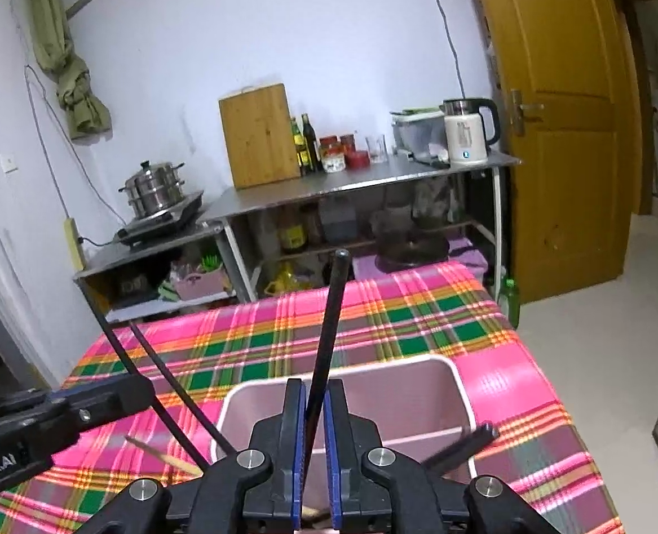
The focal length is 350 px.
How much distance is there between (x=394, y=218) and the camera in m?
1.53

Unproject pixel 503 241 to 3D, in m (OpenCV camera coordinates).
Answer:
(0.772, -0.127, 1.405)

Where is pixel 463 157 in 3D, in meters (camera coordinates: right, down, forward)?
(0.475, -0.396, 1.127)

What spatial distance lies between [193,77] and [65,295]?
1134mm

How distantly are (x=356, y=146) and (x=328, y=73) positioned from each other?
370mm

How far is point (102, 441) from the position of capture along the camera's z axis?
14.05 inches

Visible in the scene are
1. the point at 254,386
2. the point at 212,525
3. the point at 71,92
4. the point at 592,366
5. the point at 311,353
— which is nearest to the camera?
the point at 212,525

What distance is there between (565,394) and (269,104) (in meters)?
1.67

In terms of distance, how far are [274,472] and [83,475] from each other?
43.5 centimetres

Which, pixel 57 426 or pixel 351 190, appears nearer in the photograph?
pixel 57 426

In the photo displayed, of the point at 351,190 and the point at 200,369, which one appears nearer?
the point at 200,369

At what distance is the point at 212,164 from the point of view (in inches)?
61.17

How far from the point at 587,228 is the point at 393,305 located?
4.736 ft

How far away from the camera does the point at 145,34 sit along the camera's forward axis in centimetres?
123.7

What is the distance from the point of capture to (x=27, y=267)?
0.96 metres

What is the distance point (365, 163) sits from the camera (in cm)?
143.9

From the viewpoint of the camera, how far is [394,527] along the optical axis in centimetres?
5.6

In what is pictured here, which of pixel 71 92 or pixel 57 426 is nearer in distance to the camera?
pixel 57 426

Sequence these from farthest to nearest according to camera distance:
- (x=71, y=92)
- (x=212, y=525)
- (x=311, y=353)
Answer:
1. (x=71, y=92)
2. (x=311, y=353)
3. (x=212, y=525)

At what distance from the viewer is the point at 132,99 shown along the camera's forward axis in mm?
1372

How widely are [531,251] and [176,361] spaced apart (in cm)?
145.9

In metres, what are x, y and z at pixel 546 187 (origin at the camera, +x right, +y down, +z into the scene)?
(0.924, -0.362, 1.244)

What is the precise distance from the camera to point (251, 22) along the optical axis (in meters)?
1.28
